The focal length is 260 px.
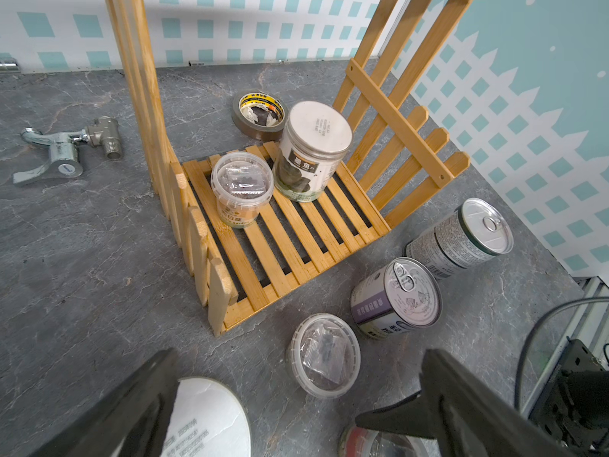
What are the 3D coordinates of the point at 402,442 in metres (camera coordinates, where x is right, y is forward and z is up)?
(0.089, 0.240, -0.181)

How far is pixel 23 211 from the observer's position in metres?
0.269

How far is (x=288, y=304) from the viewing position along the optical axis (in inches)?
12.65

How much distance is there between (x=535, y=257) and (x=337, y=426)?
520 millimetres

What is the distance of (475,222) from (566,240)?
459mm

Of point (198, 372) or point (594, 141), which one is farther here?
point (594, 141)

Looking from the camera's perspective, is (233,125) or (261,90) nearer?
(233,125)

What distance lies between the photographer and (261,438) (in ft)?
0.828

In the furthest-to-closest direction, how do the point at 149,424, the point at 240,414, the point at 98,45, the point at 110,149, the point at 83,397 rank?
the point at 98,45 > the point at 110,149 > the point at 83,397 > the point at 240,414 > the point at 149,424

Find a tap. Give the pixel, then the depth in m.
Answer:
(62, 154), 0.281 m

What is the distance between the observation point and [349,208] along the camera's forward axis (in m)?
0.402

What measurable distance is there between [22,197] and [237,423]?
1.073ft

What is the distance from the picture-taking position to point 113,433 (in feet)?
0.218

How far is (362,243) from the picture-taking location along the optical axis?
380mm

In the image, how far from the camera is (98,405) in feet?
0.225

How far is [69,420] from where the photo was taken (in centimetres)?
21.4

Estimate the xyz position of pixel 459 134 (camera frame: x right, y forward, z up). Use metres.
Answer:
(0.417, 0.696, 0.240)

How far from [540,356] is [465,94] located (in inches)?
22.26
